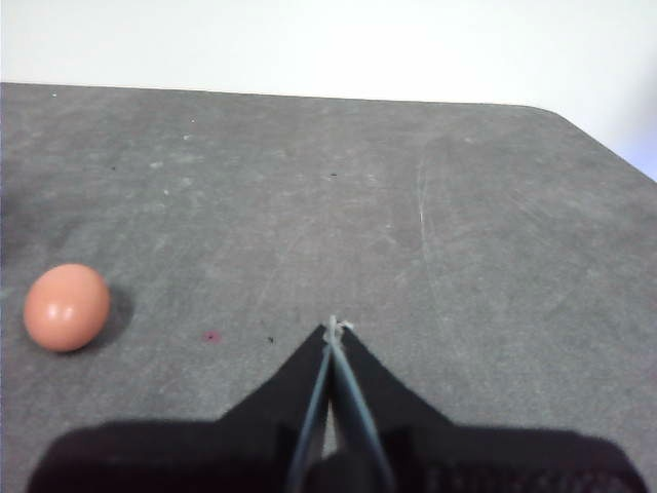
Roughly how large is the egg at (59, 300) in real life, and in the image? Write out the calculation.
True size ≈ 4.8 cm
Edge pixels: (38, 279), (95, 336)
Apparent size = √((95 − 38)² + (336 − 279)²) = 81 px
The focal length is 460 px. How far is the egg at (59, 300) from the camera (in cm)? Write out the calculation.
Depth = focal length × true size ÷ apparent size = 460 × 4.8 ÷ 81 = 27.3 cm
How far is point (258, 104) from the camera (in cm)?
68.1
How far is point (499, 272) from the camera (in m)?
0.368
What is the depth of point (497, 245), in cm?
40.1
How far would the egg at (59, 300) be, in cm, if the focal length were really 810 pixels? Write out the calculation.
Depth = focal length × true size ÷ apparent size = 810 × 4.8 ÷ 81 = 48.0 cm
